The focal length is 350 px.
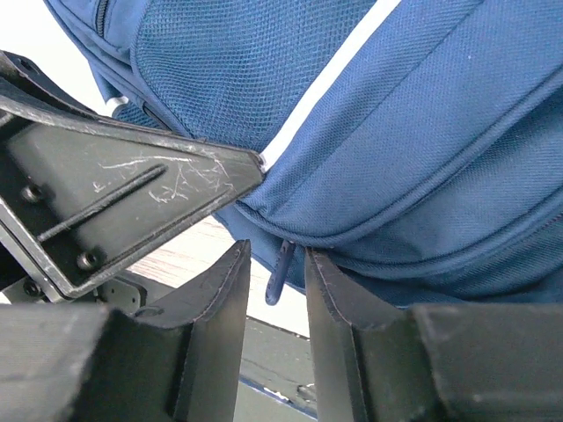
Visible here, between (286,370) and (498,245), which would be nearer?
(498,245)

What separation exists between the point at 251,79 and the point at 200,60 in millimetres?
30

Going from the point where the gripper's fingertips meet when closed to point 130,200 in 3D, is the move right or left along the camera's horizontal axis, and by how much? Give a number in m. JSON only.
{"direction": "left", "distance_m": 0.054}

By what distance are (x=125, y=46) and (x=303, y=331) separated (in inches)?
9.36

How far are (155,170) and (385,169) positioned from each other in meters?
0.083

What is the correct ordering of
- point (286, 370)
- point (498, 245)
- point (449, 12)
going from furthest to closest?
point (286, 370)
point (498, 245)
point (449, 12)

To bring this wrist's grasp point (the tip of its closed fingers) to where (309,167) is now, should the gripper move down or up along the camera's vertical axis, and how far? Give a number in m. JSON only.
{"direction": "up", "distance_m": 0.034}

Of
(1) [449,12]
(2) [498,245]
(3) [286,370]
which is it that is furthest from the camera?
(3) [286,370]

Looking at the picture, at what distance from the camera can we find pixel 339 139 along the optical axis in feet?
0.406

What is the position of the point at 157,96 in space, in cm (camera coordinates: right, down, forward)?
(-5.5, -5.1, 15.2)

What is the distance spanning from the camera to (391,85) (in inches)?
4.53

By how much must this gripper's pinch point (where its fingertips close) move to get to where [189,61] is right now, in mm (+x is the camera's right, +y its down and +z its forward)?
(-39, -85, 5)

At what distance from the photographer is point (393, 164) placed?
119 mm

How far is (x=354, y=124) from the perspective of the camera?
121mm

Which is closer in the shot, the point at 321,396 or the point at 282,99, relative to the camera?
the point at 321,396

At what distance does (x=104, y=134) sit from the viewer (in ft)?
0.394

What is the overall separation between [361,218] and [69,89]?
0.478m

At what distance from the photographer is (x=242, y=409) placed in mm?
313

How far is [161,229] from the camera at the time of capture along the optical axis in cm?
13.2

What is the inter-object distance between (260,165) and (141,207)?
0.048m

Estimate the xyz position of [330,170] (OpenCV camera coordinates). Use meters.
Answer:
(0.017, -0.014, 0.125)

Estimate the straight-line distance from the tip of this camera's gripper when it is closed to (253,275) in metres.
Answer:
0.160

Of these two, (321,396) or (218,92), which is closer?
(321,396)

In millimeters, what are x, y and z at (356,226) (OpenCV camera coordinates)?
(28, 6, 129)

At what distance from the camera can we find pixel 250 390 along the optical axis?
309 millimetres

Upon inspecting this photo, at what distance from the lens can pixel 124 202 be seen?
12.9 centimetres

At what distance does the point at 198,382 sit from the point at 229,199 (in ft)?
0.252
